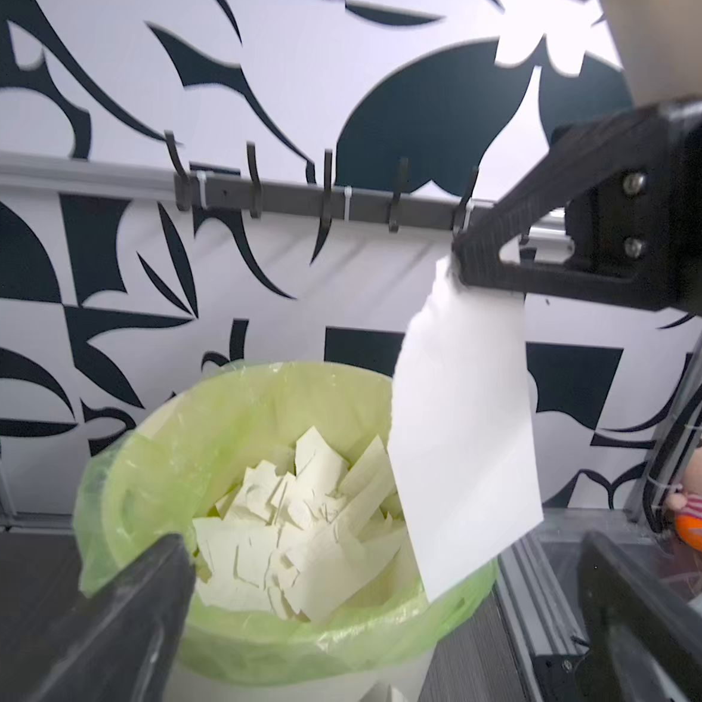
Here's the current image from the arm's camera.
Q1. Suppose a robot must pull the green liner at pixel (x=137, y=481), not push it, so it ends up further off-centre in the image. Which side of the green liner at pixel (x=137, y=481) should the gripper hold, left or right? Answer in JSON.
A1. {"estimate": "left"}

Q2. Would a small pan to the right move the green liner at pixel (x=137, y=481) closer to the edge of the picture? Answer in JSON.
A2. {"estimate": "yes"}

